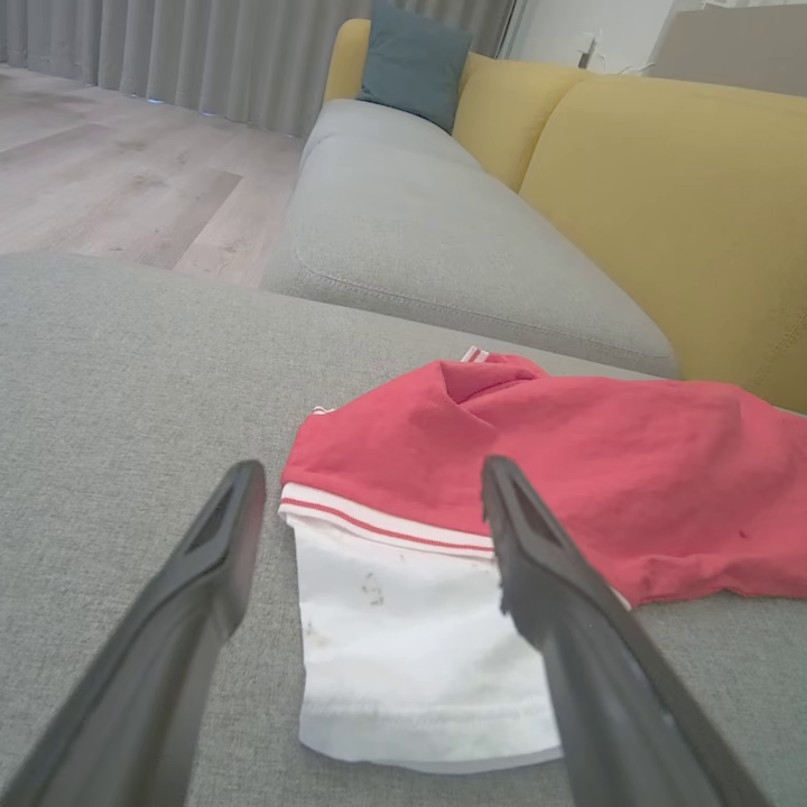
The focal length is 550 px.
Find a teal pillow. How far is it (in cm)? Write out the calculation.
Location: (417, 54)
Edges: (367, 55), (459, 75)
Size in pixels = sqrt((459 - 367)**2 + (75 - 55)**2) = 94 px
Physical size ~ 42.7 cm
Depth = focal length * physical size / size in pixels = 550 * 42.7 / 94 = 249.8 cm
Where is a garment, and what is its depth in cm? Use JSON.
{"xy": [696, 491], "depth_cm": 28.1}
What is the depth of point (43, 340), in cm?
32.1
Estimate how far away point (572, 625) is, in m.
0.071
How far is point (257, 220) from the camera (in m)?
1.823
